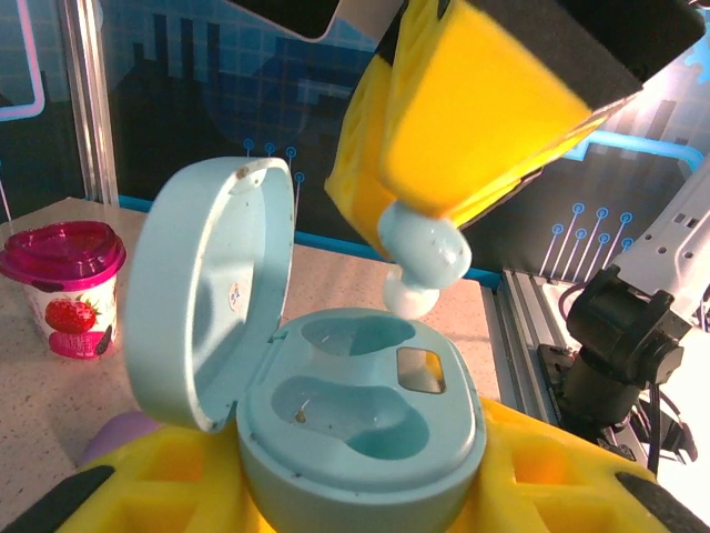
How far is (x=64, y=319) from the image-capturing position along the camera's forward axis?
38.0cm

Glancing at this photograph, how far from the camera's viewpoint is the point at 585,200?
65.7 centimetres

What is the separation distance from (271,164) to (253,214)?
0.051 ft

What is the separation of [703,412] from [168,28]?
2.892 feet

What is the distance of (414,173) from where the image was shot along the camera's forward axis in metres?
0.081

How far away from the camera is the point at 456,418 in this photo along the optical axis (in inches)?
2.64

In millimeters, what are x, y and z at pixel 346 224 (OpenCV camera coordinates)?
(-14, -71, 748)

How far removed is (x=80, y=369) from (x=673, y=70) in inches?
31.06

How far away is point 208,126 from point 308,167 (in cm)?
18.2

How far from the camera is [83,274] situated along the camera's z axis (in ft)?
1.188

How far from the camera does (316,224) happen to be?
29.81 inches

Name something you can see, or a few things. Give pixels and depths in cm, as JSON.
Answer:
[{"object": "light blue earbud", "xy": [422, 250], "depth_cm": 8.3}, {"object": "lid", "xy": [205, 289], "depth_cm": 7.7}, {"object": "case", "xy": [366, 433], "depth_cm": 6.9}]

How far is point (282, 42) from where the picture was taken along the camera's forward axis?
0.640 meters

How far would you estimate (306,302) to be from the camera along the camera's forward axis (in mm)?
555

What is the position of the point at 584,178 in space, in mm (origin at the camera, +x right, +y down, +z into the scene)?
(345, -132, 645)

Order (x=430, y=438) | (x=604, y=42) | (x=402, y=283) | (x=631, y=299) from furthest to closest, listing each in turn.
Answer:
1. (x=631, y=299)
2. (x=604, y=42)
3. (x=402, y=283)
4. (x=430, y=438)

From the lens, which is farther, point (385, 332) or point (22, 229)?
point (22, 229)
